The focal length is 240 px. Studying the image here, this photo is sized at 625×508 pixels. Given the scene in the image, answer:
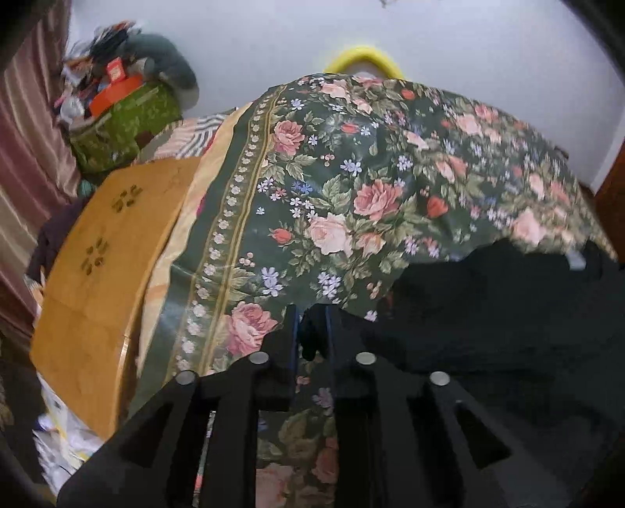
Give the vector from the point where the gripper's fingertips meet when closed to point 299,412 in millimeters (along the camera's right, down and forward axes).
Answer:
(-12, 101, 41)

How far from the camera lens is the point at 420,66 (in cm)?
79.0

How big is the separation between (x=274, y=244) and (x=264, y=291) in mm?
51

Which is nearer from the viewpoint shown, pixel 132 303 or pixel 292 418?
pixel 292 418

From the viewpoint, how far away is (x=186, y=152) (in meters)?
0.472

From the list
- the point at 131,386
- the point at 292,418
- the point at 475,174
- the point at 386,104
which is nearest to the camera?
the point at 292,418

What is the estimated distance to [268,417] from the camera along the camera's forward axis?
17.4 cm

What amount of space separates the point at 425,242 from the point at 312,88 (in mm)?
317

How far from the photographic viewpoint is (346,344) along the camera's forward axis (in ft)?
0.294

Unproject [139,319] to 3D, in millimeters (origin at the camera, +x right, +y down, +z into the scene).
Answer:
(-227, 86, 244)

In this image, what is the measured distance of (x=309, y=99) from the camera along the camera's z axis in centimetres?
32.2

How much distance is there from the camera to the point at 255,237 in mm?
246

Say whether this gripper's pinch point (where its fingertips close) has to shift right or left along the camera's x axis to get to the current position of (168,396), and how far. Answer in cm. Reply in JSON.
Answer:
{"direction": "left", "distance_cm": 4.6}

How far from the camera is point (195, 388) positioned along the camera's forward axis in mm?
62

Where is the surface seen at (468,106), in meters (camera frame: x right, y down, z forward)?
(0.312, -0.296, 0.343)

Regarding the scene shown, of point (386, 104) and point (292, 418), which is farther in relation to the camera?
point (386, 104)

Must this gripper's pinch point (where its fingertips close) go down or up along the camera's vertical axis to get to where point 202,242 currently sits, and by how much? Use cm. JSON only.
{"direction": "up", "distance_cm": 4.5}

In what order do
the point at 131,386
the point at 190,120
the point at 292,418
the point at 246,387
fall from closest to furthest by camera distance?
the point at 246,387 → the point at 292,418 → the point at 131,386 → the point at 190,120

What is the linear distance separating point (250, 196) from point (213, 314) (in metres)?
0.141

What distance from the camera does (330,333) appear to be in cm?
9.8

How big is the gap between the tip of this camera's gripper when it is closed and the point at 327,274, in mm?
123

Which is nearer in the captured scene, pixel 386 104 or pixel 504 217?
pixel 504 217

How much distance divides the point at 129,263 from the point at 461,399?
39.0 cm

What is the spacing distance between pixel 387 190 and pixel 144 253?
345 millimetres

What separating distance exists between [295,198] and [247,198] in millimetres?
58

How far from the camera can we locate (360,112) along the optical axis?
1.051ft

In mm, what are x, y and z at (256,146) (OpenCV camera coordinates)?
(-82, -153, 315)
